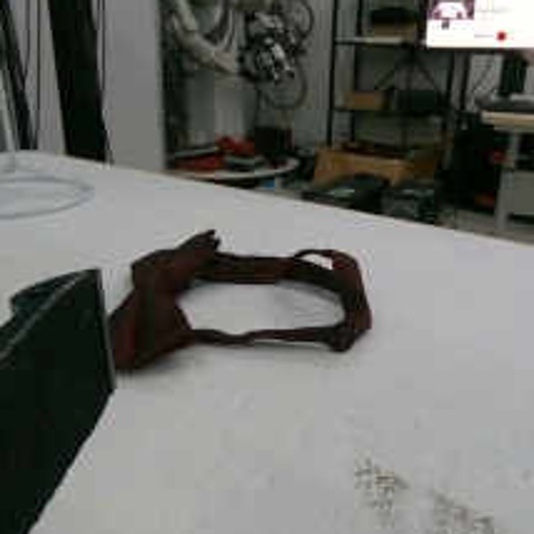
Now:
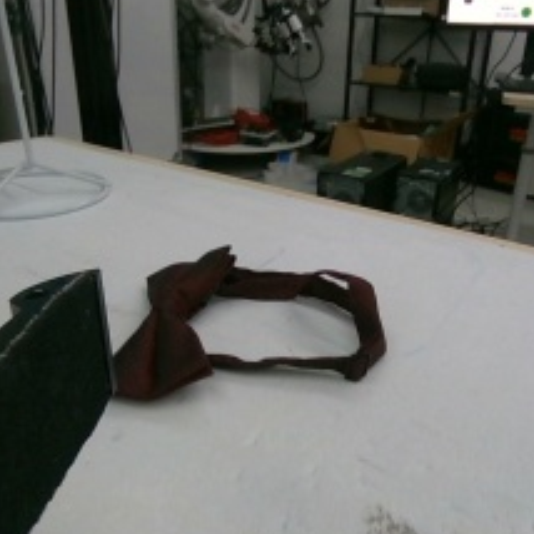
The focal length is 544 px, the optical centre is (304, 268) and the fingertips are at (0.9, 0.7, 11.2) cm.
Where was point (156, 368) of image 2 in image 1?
[139, 339]
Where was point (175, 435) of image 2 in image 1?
[159, 401]
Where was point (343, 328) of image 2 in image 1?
[328, 306]
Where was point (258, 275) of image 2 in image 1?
[242, 260]
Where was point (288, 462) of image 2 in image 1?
[274, 424]
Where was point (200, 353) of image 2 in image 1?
[185, 325]
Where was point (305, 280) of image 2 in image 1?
[289, 263]
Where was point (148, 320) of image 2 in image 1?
[131, 296]
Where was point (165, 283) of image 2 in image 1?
[149, 265]
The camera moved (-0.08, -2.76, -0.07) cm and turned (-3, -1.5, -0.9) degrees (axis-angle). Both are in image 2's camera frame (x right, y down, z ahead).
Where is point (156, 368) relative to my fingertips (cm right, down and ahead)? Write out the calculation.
Same point in image 1: (139, 339)
Lens distortion: small
With the camera's turn undone = (139, 339) rotated by (3, 1.5, 0.9) degrees = (154, 307)
Disparity in y = 307 − 368 = -61 px
Pixels from centre = 307 − 268 = 39 px
Depth = (focal length × move down − pixels from centre × move ahead) ÷ disparity = (544 × (-2.76) − 39 × (-0.07)) ÷ (-61) = (-1501.44 − (-2.73)) ÷ (-61) = -1498.71 ÷ (-61) = 24.6 cm
Right of the camera = (x − centre x) × depth ÷ focal length = (156 − 304) × 24.6 ÷ 544 = -6.7 cm
Down from the camera = (y − centre y) × depth ÷ focal length = (368 − 268) × 24.6 ÷ 544 = 4.5 cm
Offset = (right, down, depth) − fingertips = (-6.7, 4.5, 24.6) − (0.9, 0.7, 11.2) = (-7.6, 3.8, 13.4) cm
Would the fingertips close on that exact spot? no
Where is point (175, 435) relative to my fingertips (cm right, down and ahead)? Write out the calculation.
Same point in image 1: (159, 401)
Lens distortion: small
With the camera's turn undone = (159, 401) rotated by (3, 1.5, 0.9) degrees = (174, 368)
Disparity in y = 368 − 435 = -67 px
Pixels from centre = 368 − 268 = 100 px
Depth = (focal length × move down − pixels from centre × move ahead) ÷ disparity = (544 × (-2.76) − 100 × (-0.07)) ÷ (-67) = (-1501.44 − (-7)) ÷ (-67) = -1494.44 ÷ (-67) = 22.3 cm
Right of the camera = (x − centre x) × depth ÷ focal length = (175 − 304) × 22.3 ÷ 544 = -5.3 cm
Down from the camera = (y − centre y) × depth ÷ focal length = (435 − 268) × 22.3 ÷ 544 = 6.8 cm
Offset = (right, down, depth) − fingertips = (-5.3, 6.8, 22.3) − (0.9, 0.7, 11.2) = (-6.2, 6.1, 11.1) cm
Would the fingertips close on that exact spot? no
